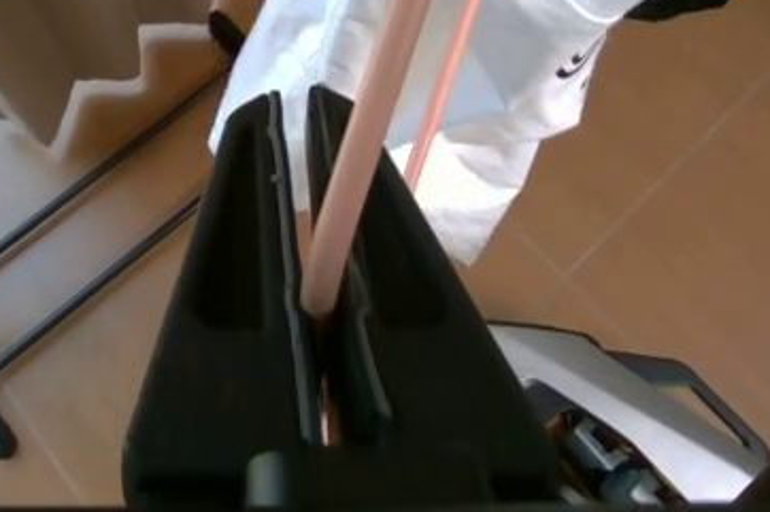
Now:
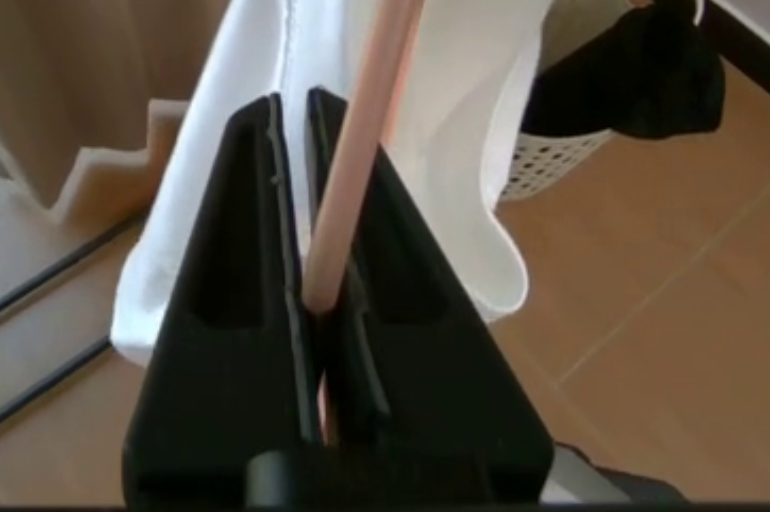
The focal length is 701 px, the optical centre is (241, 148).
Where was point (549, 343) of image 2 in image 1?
[558, 235]
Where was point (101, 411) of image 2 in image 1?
[118, 335]
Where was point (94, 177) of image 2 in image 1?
[90, 109]
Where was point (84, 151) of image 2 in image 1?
[77, 85]
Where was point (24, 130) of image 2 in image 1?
[10, 64]
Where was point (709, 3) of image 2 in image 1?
out of view
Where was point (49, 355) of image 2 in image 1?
[62, 286]
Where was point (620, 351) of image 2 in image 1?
[629, 238]
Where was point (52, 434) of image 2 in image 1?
[72, 361]
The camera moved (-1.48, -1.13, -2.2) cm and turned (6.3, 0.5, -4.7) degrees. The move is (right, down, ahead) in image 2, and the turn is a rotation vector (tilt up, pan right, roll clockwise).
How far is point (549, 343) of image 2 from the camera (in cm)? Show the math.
Same point in image 1: (558, 235)
Lens distortion: small
Without the rotation = (558, 235) rotated by (-6.3, -0.5, 4.7) degrees = (546, 340)
Shift in x = 546 − 549 = -3 px, too small to triangulate
Depth by eye ≈ 121.2 cm
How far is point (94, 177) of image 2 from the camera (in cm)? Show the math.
Same point in image 1: (90, 109)
Lens distortion: small
Without the rotation = (90, 109) rotated by (-6.3, -0.5, 4.7) degrees = (84, 174)
Shift in x = 84 − 94 = -10 px
Pixels from centre = 84 − 241 = -157 px
Depth = (focal length × move right − pixels from centre × move ahead) ÷ shift = (701 × (-1.48) − (-157) × (-2.2)) ÷ (-10) = (-1037.48 − 345.4) ÷ (-10) = -1382.88 ÷ (-10) = 138.3 cm
